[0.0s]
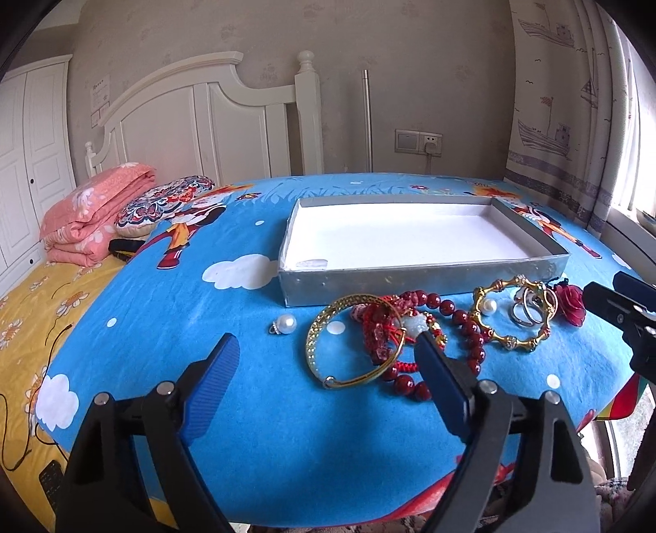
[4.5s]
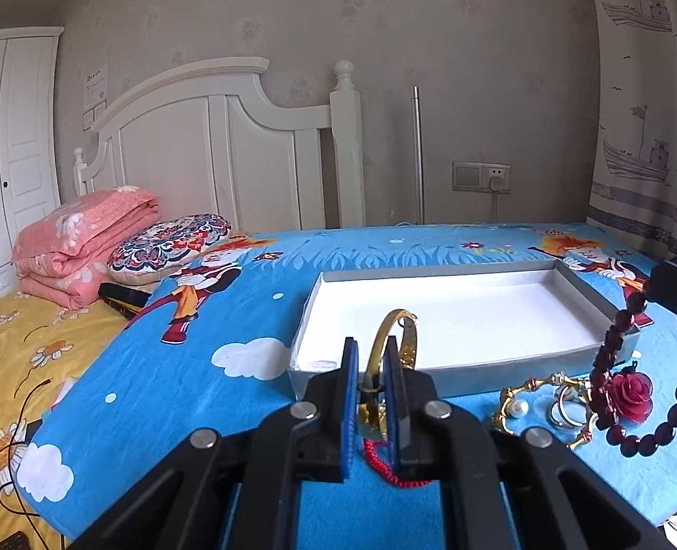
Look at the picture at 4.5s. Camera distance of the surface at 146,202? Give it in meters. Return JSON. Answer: {"result_m": 1.087}
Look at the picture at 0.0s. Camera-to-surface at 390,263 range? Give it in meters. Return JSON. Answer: {"result_m": 0.230}
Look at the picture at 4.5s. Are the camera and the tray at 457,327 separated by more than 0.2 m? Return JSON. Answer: {"result": true}
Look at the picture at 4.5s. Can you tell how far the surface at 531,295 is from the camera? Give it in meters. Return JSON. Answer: {"result_m": 0.321}
